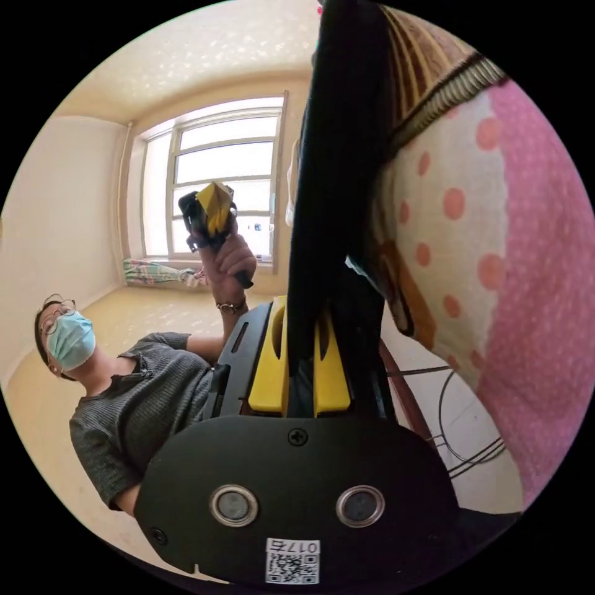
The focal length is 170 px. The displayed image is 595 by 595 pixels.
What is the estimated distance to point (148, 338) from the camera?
1.348 feet

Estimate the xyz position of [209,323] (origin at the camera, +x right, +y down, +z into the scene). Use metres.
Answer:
(-0.784, 0.153, 1.427)

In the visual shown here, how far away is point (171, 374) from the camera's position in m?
0.309

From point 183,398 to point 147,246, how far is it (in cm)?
292.5

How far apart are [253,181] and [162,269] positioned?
5.043 ft

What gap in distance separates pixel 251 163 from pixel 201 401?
2156 millimetres

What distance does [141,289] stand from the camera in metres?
1.871

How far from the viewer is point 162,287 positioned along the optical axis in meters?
1.932

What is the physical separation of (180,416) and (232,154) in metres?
2.325

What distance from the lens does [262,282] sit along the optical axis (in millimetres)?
1979

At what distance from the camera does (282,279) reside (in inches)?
77.35

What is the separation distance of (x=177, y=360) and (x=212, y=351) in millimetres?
113

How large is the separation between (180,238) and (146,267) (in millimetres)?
598

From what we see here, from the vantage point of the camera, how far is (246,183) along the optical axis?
1622 mm

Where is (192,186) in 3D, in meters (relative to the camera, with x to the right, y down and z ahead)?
(-1.300, -1.459, 1.612)

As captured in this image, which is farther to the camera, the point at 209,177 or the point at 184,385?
the point at 209,177

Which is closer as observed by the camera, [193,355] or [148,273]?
[193,355]

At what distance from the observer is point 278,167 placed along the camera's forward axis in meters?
1.417

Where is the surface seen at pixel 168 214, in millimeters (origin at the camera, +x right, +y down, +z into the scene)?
(-1716, -1214, 1744)

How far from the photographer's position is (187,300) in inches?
68.31
